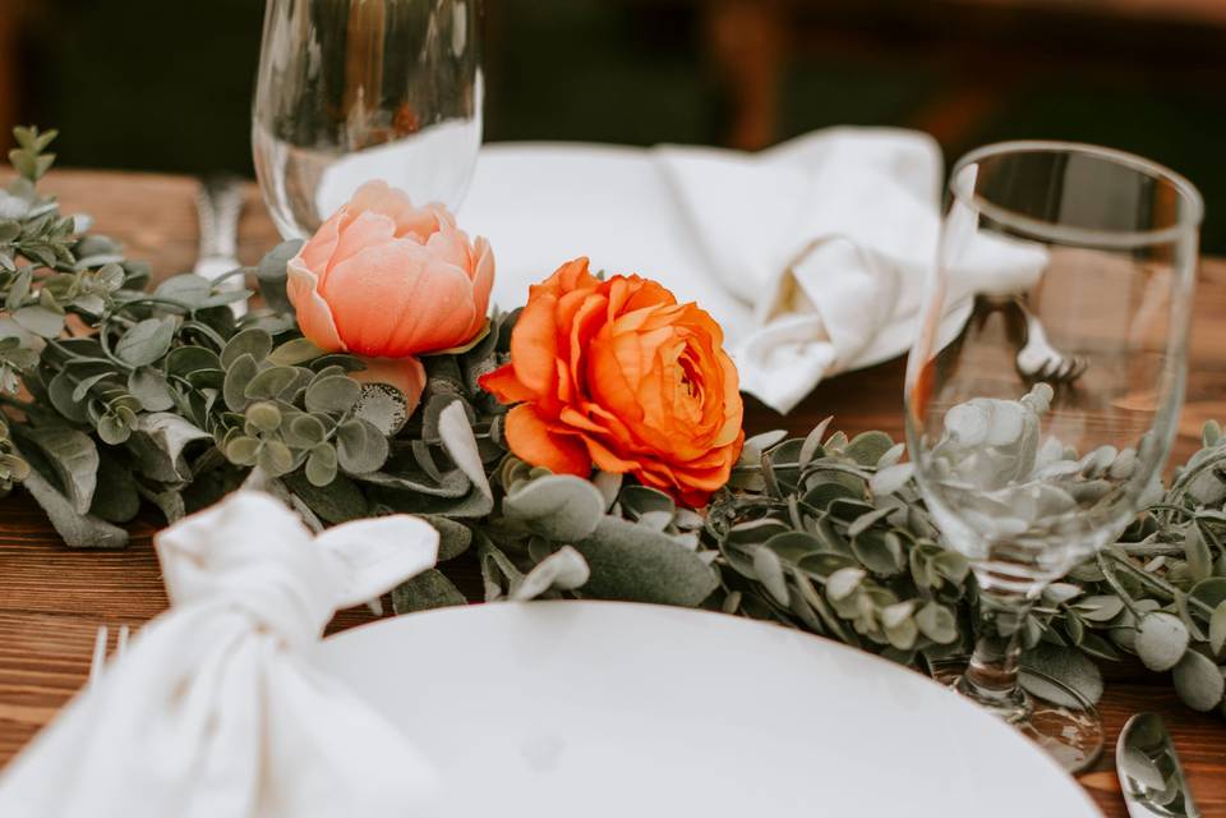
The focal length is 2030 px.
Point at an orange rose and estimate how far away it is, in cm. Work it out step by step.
Pixel: (622, 384)
Opposite edges: (515, 325), (740, 453)
Size in pixels = √((740 - 515)² + (453 - 325)²) = 259 px
Physical size ≈ 8.7 cm
Distance from the camera = focal length · physical size / size in pixels = 2030 · 8.7 / 259 = 68.2 cm
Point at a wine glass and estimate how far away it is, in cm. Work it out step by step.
Pixel: (1049, 387)
Opposite edges: (1008, 720), (1074, 147)
Size in pixels = √((1074 - 1008)² + (720 - 147)²) = 577 px
Physical size ≈ 18.4 cm
Distance from the camera = focal length · physical size / size in pixels = 2030 · 18.4 / 577 = 64.7 cm
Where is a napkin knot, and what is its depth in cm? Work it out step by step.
Pixel: (254, 566)
Opposite edges: (162, 533), (341, 601)
Size in pixels = √((341 - 162)² + (601 - 533)²) = 191 px
Physical size ≈ 5.7 cm
Distance from the camera = focal length · physical size / size in pixels = 2030 · 5.7 / 191 = 60.6 cm
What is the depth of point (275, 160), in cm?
85.7
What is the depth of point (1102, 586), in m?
0.722
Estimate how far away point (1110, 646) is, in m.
0.718
